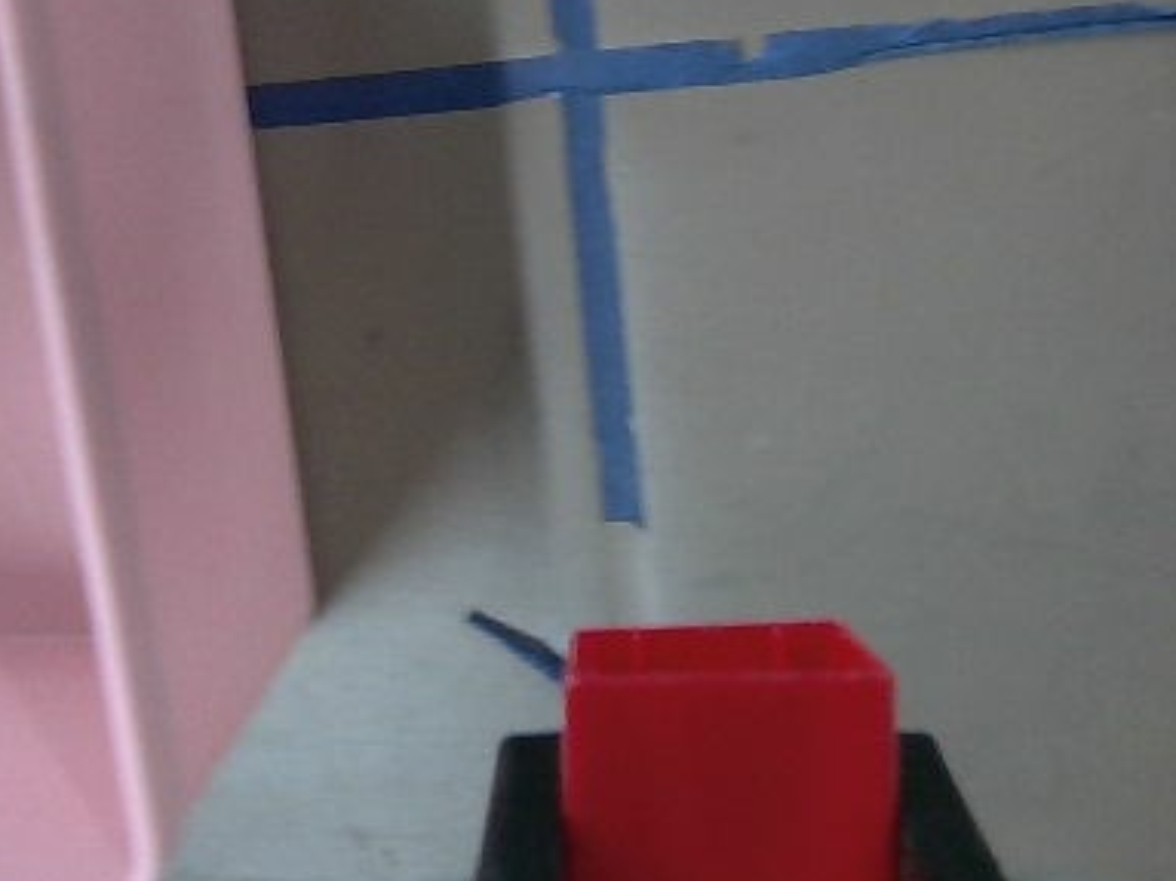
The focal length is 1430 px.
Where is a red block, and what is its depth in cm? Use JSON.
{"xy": [732, 753], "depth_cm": 14.0}
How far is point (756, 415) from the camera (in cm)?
33.8
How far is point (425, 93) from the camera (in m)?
0.341
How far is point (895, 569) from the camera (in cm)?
33.9
